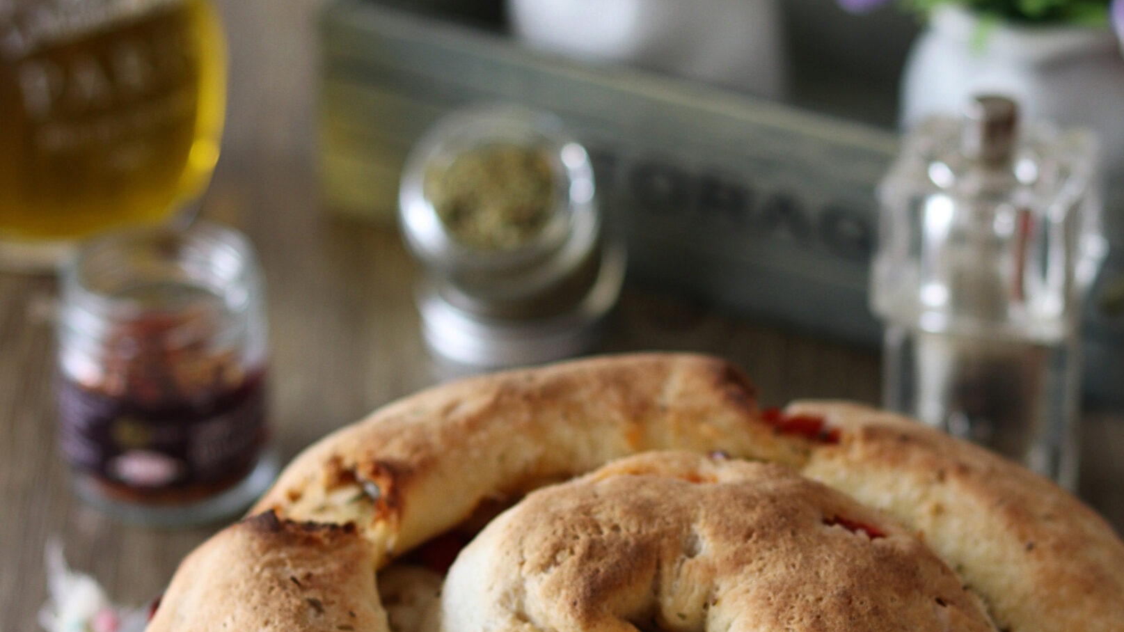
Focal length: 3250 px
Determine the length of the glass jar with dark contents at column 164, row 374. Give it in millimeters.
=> approx. 85 millimeters
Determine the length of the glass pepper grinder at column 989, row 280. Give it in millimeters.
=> approx. 102 millimeters
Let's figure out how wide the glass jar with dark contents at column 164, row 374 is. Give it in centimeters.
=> approx. 6 centimeters
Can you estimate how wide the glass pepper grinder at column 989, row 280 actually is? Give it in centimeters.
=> approx. 6 centimeters
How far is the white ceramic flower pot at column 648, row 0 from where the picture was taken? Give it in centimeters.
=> approx. 106 centimeters
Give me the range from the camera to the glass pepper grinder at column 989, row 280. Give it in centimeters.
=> approx. 93 centimeters
